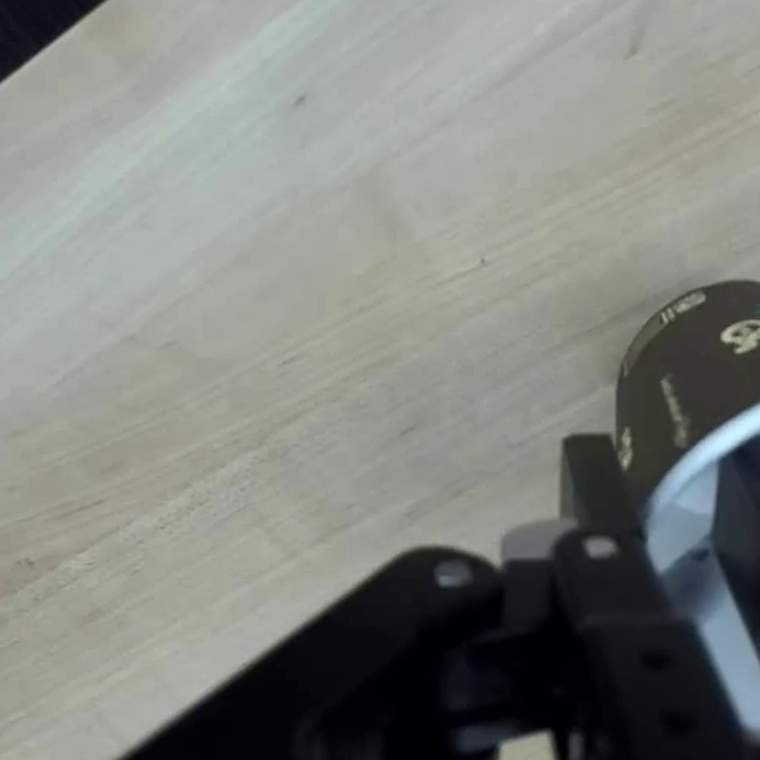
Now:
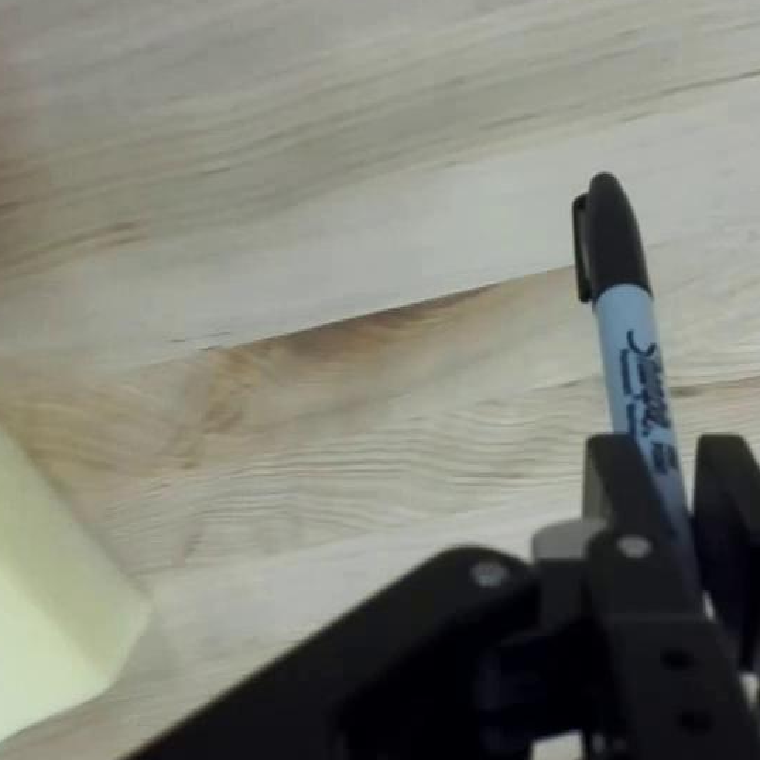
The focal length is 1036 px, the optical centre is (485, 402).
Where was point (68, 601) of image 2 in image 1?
out of view
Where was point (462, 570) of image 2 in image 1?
on the gripper
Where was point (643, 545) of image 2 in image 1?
on the gripper
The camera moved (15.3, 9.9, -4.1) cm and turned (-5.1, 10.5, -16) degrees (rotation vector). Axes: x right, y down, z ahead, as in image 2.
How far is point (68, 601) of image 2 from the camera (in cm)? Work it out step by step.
Match in image 1: out of view, so can't triangulate
Depth ~ 38.5 cm
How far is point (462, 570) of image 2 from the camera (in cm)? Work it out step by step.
Match in image 1: it moves with the camera, so can't triangulate
Depth ~ 11.9 cm
